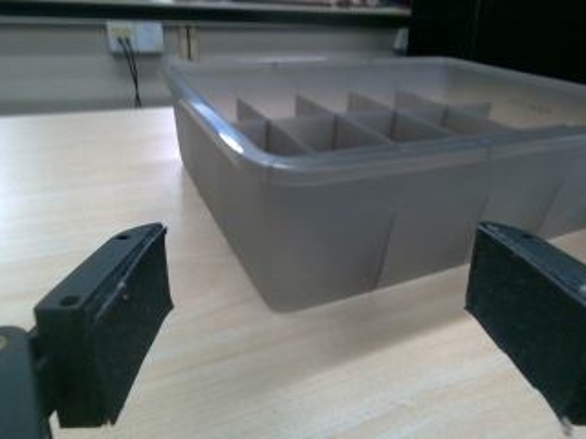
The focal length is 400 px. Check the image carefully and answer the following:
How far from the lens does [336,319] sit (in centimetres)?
18.9

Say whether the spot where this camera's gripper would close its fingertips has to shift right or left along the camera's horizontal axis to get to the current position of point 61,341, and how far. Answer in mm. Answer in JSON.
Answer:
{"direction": "left", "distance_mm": 42}

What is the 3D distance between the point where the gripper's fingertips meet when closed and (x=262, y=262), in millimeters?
69

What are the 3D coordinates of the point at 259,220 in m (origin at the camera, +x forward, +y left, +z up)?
(0.169, 0.015, 0.000)

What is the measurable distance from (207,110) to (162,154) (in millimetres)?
185

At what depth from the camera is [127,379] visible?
74 mm

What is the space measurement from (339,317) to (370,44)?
4.771 feet

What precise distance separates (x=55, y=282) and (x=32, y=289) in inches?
0.43

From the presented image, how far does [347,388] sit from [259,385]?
3.5 cm

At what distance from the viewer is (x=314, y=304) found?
0.635ft

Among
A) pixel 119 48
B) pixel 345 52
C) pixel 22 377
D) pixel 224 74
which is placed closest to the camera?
pixel 22 377

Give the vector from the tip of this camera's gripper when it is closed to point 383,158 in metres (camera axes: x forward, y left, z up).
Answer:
(0.041, -0.029, 0.031)

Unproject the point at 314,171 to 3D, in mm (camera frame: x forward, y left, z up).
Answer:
(144, -7, 17)

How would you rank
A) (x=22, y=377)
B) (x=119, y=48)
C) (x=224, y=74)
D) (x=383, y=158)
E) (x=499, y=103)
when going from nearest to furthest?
(x=22, y=377), (x=383, y=158), (x=224, y=74), (x=499, y=103), (x=119, y=48)

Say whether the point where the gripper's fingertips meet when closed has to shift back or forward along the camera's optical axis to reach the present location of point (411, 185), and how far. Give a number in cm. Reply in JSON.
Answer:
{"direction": "forward", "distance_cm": 5.8}

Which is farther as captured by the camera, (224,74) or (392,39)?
(392,39)

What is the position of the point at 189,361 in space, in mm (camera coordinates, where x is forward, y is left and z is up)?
(163, 43, -59)

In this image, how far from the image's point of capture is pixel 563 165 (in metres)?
0.22

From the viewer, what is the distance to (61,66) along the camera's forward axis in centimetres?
122.5

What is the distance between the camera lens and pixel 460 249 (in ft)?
0.72

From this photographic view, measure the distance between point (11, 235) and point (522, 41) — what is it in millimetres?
1223

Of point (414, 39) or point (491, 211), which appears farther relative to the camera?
point (414, 39)

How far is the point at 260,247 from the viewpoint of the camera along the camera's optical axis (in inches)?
6.96

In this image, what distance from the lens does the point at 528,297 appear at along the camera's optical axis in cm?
8.0

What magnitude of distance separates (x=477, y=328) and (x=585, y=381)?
0.430 ft

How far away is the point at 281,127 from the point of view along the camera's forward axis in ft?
0.98
